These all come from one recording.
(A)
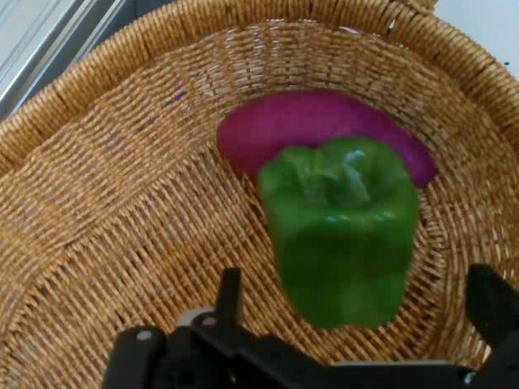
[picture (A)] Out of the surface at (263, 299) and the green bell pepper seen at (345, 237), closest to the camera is the green bell pepper seen at (345, 237).
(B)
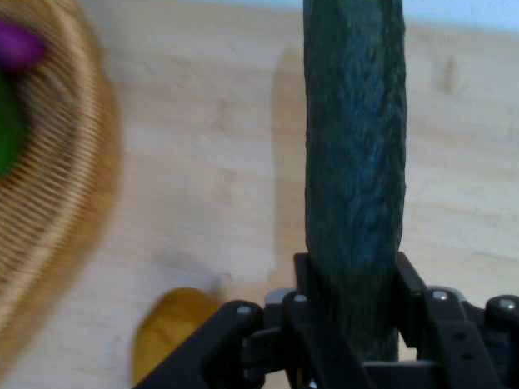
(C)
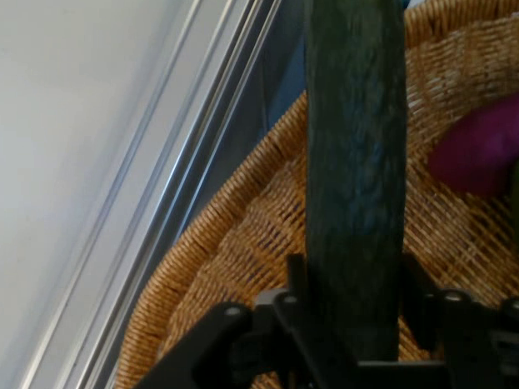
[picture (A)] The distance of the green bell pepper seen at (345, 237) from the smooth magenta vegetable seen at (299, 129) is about 0.072 metres.
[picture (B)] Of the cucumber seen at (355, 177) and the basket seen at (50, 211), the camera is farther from the basket.
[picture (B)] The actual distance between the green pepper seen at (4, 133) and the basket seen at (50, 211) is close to 0.060 metres.
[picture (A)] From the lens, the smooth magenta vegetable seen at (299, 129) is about 0.245 metres away.
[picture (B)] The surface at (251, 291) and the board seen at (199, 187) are 0.077 metres apart.
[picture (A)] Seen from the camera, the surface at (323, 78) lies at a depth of 0.278 metres.
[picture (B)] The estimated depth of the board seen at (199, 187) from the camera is 0.339 metres.
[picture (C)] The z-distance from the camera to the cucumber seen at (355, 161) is 0.152 metres.
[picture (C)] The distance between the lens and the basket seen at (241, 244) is 0.293 metres.
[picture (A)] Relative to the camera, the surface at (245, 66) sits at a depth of 0.283 metres.
